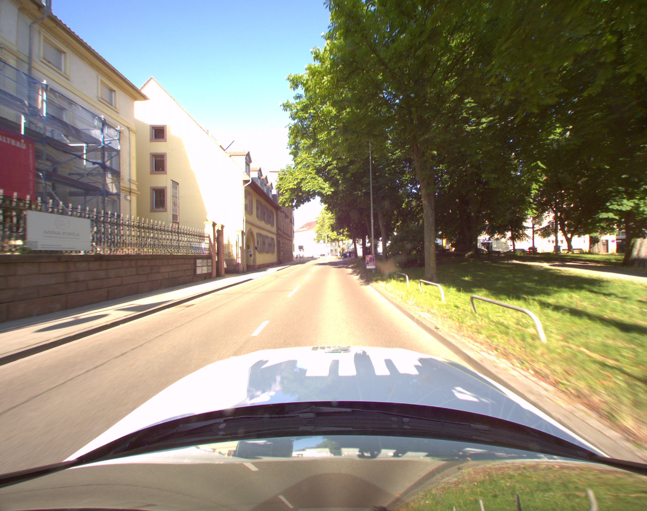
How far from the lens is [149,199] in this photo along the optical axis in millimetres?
20178

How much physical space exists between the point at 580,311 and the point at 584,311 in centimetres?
7

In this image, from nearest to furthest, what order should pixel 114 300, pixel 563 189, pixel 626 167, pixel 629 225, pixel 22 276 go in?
1. pixel 22 276
2. pixel 114 300
3. pixel 626 167
4. pixel 629 225
5. pixel 563 189

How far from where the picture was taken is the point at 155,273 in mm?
10085

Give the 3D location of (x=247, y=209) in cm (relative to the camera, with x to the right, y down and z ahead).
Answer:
(-744, -405, 2242)

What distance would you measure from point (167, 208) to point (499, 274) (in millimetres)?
23363

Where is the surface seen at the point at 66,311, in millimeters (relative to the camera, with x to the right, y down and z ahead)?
(-6954, 1491, 6428)

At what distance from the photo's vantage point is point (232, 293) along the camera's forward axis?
9.67 meters

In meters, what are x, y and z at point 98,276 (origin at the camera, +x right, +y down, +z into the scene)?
(-7.23, 0.70, 7.65)

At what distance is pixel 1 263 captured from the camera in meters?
5.33

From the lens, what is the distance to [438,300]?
20.7 ft

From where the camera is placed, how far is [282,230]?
3892 cm

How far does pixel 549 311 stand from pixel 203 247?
15.2 m

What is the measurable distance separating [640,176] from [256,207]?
24.9m

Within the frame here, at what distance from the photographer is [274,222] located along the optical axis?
3283cm

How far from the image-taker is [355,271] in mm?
19312

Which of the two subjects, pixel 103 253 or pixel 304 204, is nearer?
pixel 103 253

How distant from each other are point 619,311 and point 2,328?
1248 cm

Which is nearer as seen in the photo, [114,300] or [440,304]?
[440,304]

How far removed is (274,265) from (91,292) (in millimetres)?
22173

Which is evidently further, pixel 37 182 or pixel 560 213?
pixel 560 213

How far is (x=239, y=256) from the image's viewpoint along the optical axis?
65.0 feet

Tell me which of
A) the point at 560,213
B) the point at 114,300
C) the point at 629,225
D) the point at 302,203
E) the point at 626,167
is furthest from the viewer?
the point at 560,213
